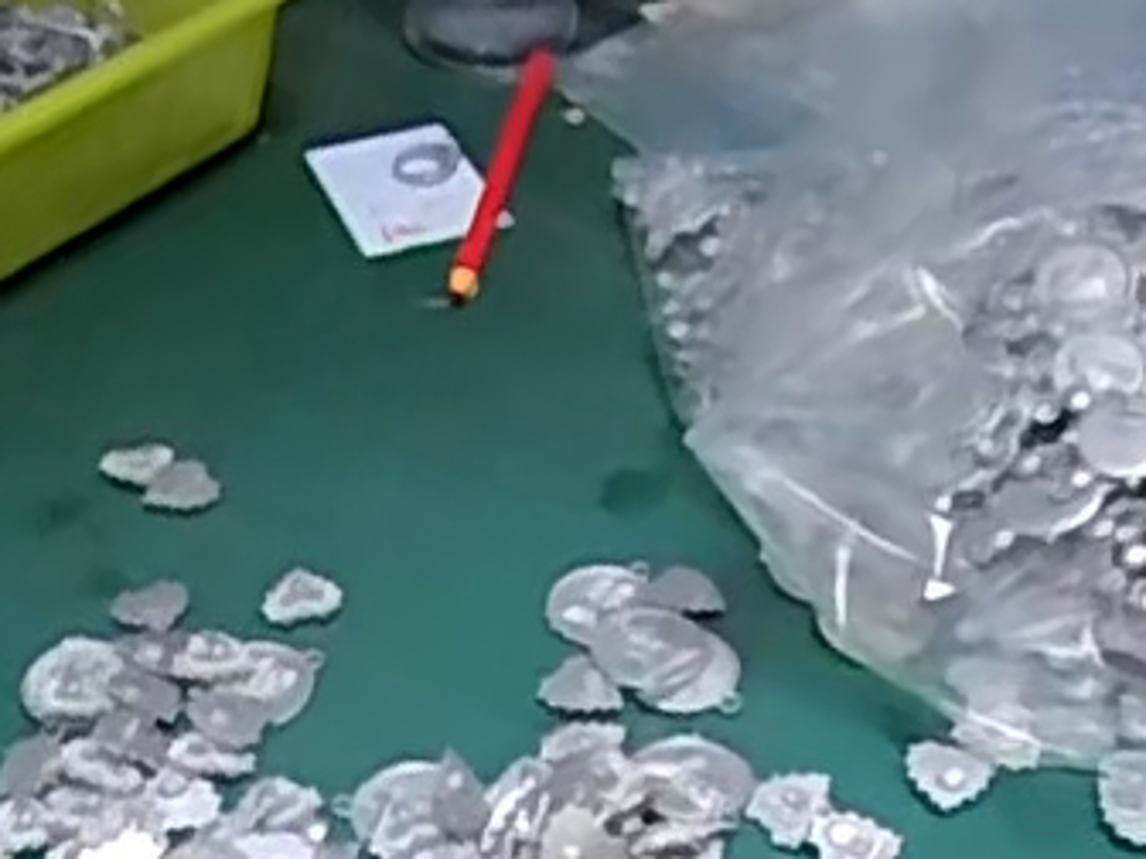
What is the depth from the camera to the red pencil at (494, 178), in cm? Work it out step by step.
Edge pixels: (547, 49), (456, 304)
True span across the view ≈ 9.6 cm
Span in the image = √((547 - 456)² + (304 - 49)²) = 271 px
Focal length ≈ 1970 px
Depth = focal length × true span / span in the image = 1970 × 9.6 / 271 = 69.8 cm
